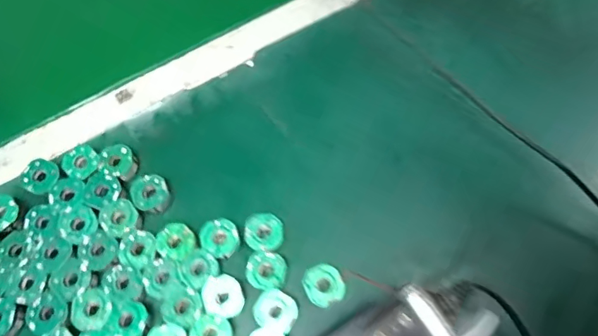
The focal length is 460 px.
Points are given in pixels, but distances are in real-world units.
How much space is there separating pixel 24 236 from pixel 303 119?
26.6 centimetres

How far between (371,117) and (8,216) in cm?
33.9

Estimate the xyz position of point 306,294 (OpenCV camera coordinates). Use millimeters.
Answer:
(6, 101, 371)

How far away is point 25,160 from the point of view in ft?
1.44

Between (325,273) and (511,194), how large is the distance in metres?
0.19

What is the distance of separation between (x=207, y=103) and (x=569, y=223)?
349 mm

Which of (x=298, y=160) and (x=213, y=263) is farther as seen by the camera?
(x=298, y=160)

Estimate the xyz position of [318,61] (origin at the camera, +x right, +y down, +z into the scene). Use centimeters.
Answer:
(2.0, -10.8, 47.2)

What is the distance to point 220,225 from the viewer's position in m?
0.39

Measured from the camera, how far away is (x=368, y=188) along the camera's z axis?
0.42 m

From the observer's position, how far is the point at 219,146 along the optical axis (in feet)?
1.44

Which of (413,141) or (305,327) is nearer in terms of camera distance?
(305,327)

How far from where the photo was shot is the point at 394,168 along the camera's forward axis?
1.425 ft

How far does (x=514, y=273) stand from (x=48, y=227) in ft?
1.30

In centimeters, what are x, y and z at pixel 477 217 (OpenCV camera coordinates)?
(15.9, 4.4, 41.1)

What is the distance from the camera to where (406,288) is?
26.9 cm

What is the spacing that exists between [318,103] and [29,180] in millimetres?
272

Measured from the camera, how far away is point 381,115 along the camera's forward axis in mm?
456

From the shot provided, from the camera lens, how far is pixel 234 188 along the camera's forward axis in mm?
421

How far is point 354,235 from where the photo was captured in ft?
1.33

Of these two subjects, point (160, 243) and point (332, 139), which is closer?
point (160, 243)
